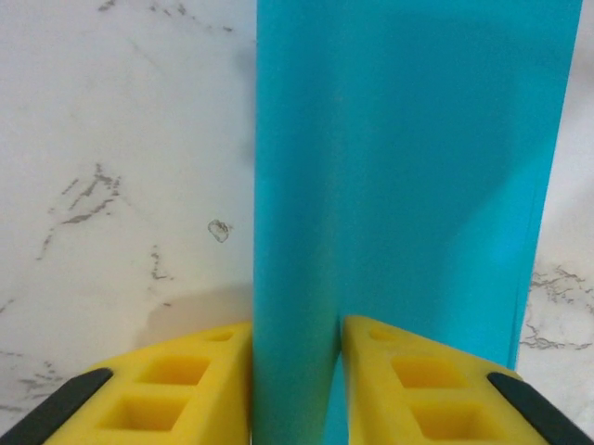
How far would I have to move to get from the spot at (248, 151) to the spot at (545, 174) in a straight line (centimetres)?
8.6
What's the 3D distance the spot at (282, 214) to the spot at (161, 244) (centimetres)?
2.8
From where this photo was taken, how far away is the spot at (224, 166) (centimetres)?
7.8
Which object, the spot at (396, 331) or the spot at (545, 174), has more distance to the camera?
spot at (545, 174)
please estimate depth for the spot at (248, 151)
Measure in centimetres.
7.9
How far apart are the spot at (224, 166) and the spot at (136, 70) in real space, point to point (centimetres)?
2.5
how far away is the spot at (136, 70) from the camera in this shot
Measure in centimetres.
6.9
